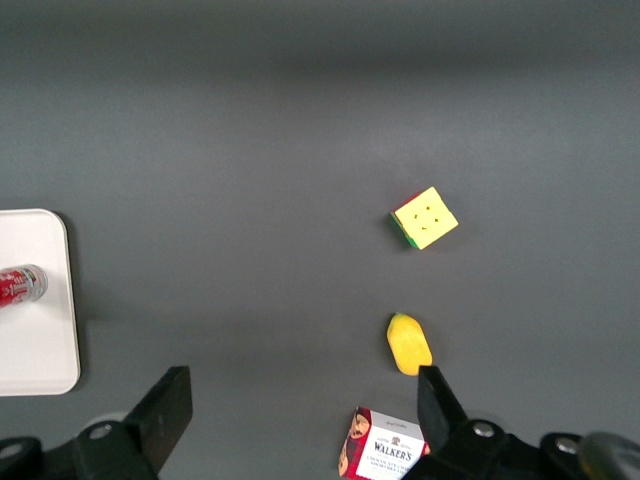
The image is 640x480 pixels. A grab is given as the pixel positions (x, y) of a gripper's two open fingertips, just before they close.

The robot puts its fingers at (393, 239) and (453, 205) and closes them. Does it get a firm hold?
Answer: Yes

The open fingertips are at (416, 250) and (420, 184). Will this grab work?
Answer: Yes

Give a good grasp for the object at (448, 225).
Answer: [[395, 235], [445, 201]]

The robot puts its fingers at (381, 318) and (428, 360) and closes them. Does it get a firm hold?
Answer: Yes

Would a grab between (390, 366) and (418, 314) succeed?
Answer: Yes

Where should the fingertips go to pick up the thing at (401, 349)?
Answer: [[382, 348], [428, 331]]

